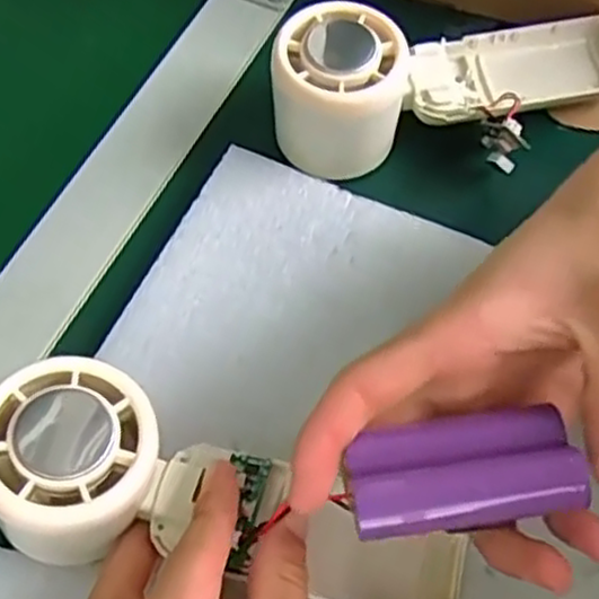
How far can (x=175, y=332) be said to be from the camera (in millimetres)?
326

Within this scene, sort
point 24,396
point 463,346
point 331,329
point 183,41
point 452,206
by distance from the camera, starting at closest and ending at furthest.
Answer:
point 463,346
point 24,396
point 331,329
point 452,206
point 183,41

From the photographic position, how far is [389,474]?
23.0 centimetres

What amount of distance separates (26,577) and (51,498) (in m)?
0.062

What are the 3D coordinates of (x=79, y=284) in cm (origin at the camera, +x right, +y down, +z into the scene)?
(-9.7, -0.6, 35.6)

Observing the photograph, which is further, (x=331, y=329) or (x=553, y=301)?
(x=331, y=329)

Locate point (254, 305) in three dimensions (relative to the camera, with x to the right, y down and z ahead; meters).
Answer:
(-0.019, 0.002, 0.331)

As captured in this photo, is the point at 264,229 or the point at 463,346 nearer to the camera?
the point at 463,346

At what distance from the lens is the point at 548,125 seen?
373 mm

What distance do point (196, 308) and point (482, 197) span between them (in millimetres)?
136

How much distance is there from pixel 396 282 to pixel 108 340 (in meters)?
0.120

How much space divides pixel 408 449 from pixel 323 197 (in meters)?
0.147

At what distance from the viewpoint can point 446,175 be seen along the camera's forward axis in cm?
36.4

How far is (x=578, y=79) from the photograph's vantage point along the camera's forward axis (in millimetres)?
381

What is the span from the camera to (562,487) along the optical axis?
219mm

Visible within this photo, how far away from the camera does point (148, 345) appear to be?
1.064 feet

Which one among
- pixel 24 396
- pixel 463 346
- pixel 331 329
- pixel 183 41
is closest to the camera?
pixel 463 346

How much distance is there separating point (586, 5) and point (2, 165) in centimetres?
73.2

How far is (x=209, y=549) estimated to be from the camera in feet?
0.763

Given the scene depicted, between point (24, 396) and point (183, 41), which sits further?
point (183, 41)

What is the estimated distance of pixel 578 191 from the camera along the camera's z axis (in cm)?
24.6

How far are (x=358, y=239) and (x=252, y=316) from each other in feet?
0.183

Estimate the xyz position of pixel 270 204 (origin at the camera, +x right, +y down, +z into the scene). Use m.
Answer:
(-0.013, -0.041, 0.348)
